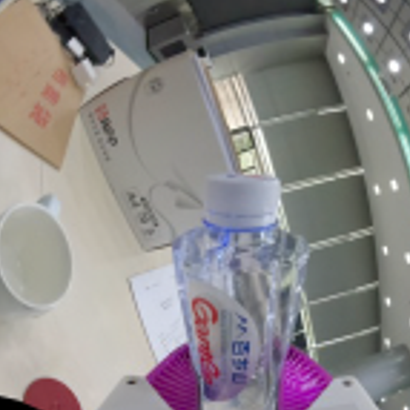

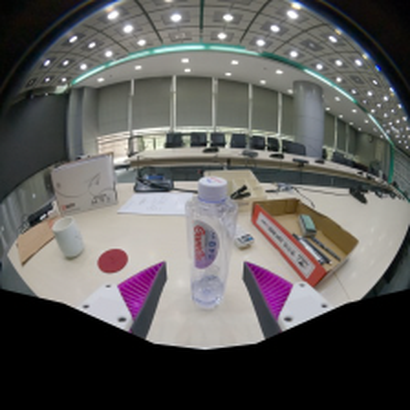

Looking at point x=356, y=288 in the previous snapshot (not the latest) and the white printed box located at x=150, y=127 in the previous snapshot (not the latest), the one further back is point x=356, y=288 in the previous snapshot (not the latest).
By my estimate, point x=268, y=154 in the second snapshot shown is 226 centimetres from the camera.
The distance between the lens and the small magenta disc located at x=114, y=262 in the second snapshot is 34 centimetres.
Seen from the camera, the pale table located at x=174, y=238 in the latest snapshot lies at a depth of 45 centimetres.
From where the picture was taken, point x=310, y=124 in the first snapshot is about 460 centimetres away.
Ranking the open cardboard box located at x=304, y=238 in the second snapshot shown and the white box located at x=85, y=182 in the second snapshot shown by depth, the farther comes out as the white box.
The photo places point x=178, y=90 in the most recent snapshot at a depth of 410 centimetres.
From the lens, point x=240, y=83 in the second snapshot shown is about 425 centimetres away.
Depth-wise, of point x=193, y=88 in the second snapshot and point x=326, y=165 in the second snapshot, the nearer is point x=326, y=165 in the second snapshot.
